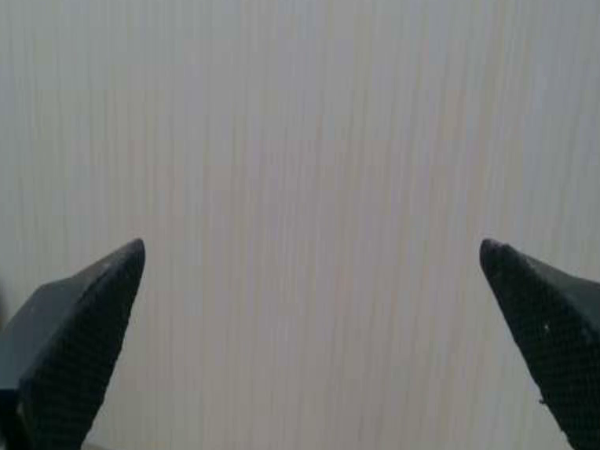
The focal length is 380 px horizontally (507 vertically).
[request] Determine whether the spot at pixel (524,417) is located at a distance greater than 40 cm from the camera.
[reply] yes
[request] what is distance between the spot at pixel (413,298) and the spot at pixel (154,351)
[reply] The distance is about 47.8 cm.
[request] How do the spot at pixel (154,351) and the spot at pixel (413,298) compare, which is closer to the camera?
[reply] Closer: the spot at pixel (413,298)
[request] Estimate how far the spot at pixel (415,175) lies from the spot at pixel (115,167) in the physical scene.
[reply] Best guess: 50.3 cm.
